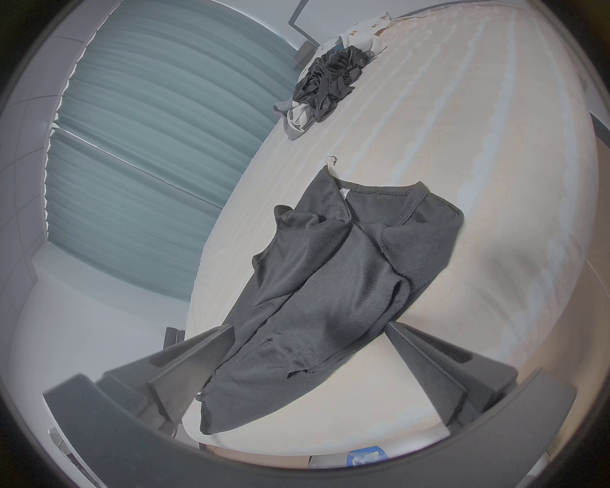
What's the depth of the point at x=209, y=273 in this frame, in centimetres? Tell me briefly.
Its depth is about 68.9cm.
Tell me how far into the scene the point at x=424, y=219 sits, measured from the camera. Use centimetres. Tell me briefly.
11.0cm, roughly.
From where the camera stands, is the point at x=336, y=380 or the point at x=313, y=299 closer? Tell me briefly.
The point at x=336, y=380, by the look of it.
